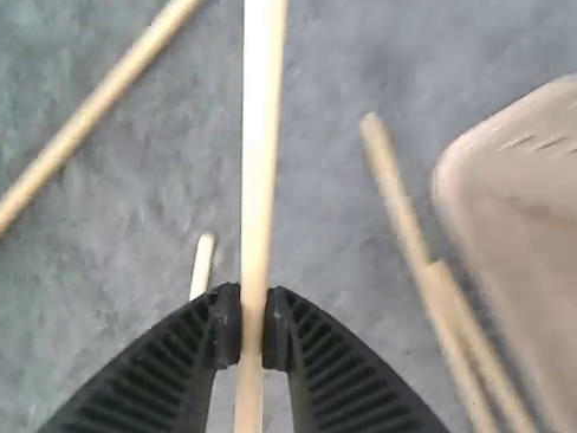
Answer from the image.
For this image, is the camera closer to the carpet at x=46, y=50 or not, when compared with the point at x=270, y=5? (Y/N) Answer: N
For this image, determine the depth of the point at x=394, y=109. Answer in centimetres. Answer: Roughly 19.2 centimetres
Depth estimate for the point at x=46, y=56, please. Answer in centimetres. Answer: Roughly 17.5 centimetres
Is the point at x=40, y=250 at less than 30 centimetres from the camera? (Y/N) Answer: Y
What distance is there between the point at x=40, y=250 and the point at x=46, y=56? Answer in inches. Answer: Roughly 2.6 inches
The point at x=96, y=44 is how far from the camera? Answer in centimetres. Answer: Roughly 17.6 centimetres
